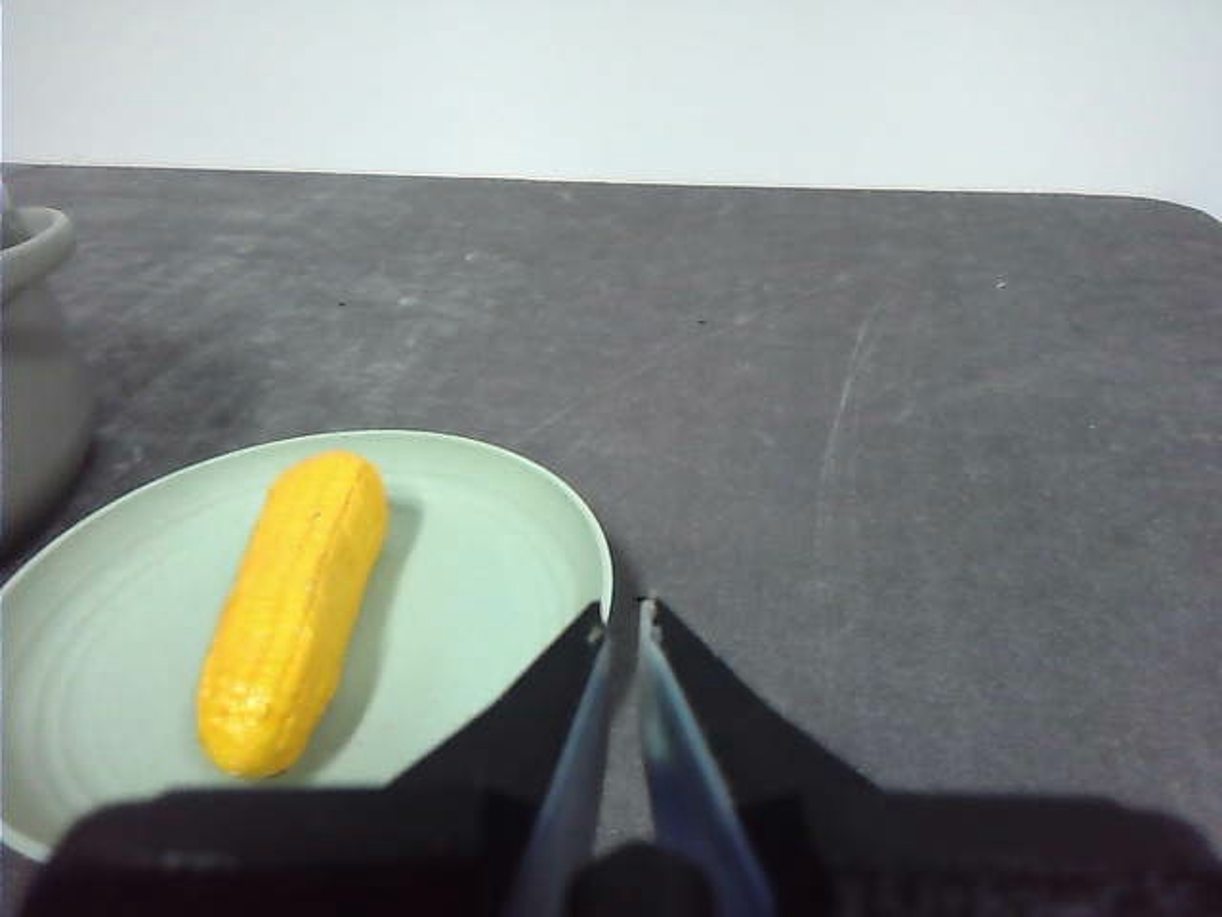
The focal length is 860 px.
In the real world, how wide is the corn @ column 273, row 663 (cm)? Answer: 3.7cm.
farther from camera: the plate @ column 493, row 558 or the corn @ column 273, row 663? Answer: The plate.
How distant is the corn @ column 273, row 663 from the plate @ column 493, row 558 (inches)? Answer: 3.9in.
